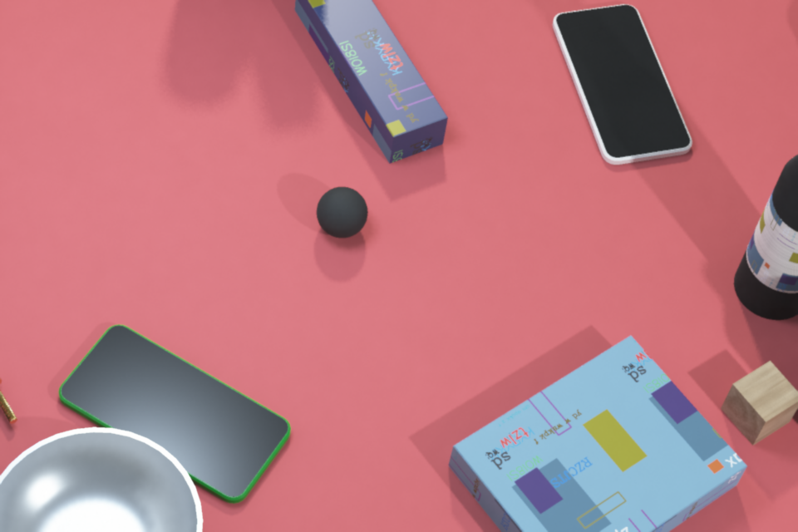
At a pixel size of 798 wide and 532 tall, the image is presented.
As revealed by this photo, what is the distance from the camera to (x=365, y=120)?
1.48 m

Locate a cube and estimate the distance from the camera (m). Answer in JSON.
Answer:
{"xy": [761, 402], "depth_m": 1.332}

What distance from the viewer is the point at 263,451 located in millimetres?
1305

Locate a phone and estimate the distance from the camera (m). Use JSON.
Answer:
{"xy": [176, 411], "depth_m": 1.316}

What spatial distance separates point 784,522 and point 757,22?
1.560 feet

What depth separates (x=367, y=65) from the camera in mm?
1470

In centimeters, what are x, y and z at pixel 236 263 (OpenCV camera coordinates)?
(-12.4, -0.2, 139.9)

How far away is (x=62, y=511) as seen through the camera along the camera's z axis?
1270 mm

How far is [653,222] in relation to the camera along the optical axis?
1.46 m

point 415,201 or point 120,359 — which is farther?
point 415,201

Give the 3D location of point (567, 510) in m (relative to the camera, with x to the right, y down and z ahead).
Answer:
(0.117, 0.171, 1.275)

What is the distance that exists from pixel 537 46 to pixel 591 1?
7.4 centimetres

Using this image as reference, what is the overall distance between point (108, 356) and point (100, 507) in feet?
0.39

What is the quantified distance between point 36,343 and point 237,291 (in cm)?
15.4

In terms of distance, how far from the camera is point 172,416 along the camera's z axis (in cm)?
131.3

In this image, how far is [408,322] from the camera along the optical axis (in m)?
1.39

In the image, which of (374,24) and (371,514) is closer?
(371,514)

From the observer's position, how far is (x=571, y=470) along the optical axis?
1.29 meters
